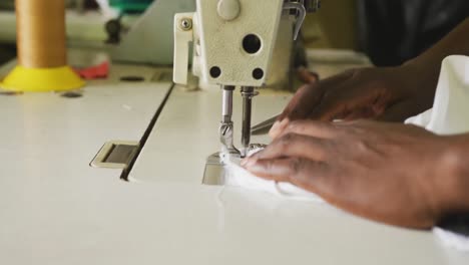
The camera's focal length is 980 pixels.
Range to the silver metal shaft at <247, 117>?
74.3 cm

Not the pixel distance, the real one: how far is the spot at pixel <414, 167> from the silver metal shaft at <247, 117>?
15.9 cm

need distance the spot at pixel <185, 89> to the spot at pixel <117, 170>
30.8 cm

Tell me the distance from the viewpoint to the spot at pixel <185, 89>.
103.7 cm

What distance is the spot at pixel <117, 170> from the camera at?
74.0 cm

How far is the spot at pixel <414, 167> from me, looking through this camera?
62.9 cm

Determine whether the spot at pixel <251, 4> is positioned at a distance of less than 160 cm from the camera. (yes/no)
Yes

